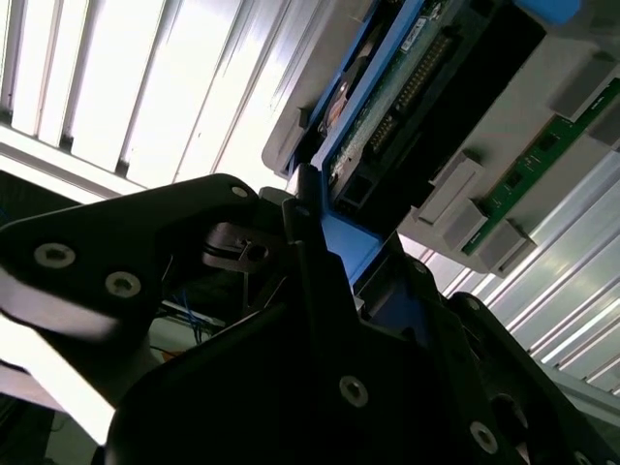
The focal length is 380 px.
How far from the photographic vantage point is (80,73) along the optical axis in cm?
24.3

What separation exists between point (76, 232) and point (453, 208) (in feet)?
0.818

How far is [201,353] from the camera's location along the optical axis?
0.068 metres

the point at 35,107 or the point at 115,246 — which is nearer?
the point at 115,246

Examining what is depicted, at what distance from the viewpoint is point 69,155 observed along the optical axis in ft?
0.889

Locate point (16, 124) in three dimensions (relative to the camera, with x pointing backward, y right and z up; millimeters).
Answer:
(-260, -201, 73)

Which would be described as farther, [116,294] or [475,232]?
[475,232]

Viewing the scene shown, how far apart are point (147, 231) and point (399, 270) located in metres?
0.073

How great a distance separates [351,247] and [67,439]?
85.95 inches

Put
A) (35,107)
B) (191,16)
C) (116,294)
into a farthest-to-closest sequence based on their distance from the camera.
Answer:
(35,107), (191,16), (116,294)

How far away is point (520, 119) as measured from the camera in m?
0.247

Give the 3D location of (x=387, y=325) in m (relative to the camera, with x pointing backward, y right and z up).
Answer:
(-0.109, 0.022, -0.027)

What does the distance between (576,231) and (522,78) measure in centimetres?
13.8

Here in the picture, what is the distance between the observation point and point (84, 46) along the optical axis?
234mm

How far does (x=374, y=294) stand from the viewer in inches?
4.97

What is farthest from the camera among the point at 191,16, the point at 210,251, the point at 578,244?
the point at 578,244

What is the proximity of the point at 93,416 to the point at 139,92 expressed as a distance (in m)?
0.234

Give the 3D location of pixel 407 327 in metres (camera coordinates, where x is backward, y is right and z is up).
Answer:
(-0.098, 0.025, -0.025)

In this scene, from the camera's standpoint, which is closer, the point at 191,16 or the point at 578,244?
the point at 191,16

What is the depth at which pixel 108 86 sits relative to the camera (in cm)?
24.7

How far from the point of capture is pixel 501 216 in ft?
0.837

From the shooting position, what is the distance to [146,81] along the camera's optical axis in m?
0.245

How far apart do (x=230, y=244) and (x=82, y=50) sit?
21.0cm
